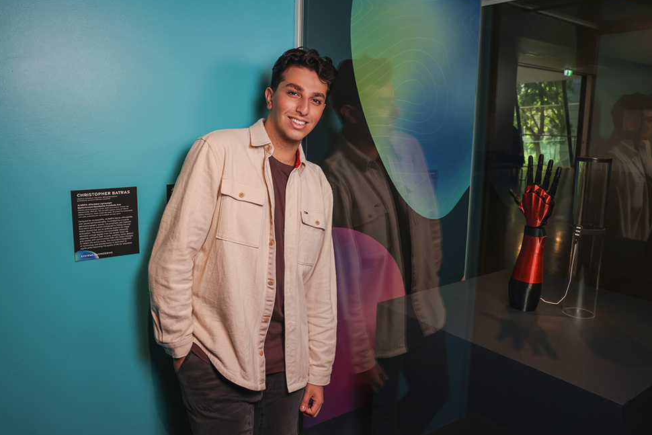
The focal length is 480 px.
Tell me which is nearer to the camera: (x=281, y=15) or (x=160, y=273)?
(x=160, y=273)

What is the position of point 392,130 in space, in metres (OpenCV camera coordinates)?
(0.30, -0.39, 2.19)

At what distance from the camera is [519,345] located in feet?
5.30

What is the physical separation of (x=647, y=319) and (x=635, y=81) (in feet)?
2.67

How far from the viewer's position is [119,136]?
5.70ft

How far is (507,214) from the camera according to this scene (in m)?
2.10

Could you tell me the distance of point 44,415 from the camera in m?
1.70

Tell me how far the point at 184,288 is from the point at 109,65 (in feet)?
2.70

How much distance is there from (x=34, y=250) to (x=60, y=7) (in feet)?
2.64

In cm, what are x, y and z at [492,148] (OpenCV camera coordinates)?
(75, -31, 217)

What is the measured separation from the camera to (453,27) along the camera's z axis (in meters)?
2.22

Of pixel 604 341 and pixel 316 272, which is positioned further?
pixel 316 272

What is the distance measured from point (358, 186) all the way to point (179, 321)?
39.3 inches

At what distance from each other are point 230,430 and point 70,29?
1.44m

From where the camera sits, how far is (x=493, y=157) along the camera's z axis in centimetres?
216

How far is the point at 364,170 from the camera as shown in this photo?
2189mm

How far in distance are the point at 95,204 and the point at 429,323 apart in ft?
4.38

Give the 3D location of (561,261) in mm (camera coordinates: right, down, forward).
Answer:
(924, 174, 1896)

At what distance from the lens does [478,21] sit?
222 centimetres

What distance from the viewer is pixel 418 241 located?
7.59ft
